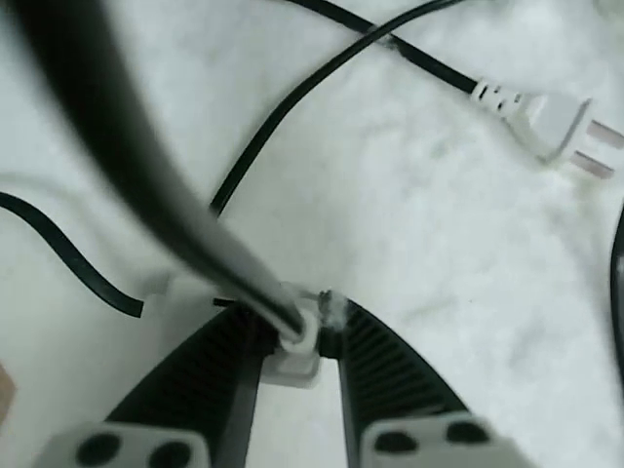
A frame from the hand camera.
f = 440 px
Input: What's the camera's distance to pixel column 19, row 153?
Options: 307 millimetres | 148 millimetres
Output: 148 millimetres
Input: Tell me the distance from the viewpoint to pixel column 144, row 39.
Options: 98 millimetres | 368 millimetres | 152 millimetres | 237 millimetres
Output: 152 millimetres
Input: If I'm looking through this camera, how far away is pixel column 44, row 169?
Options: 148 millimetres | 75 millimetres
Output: 148 millimetres
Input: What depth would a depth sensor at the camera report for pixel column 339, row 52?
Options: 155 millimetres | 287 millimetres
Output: 155 millimetres
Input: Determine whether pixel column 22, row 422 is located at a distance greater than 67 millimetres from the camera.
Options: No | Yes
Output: Yes
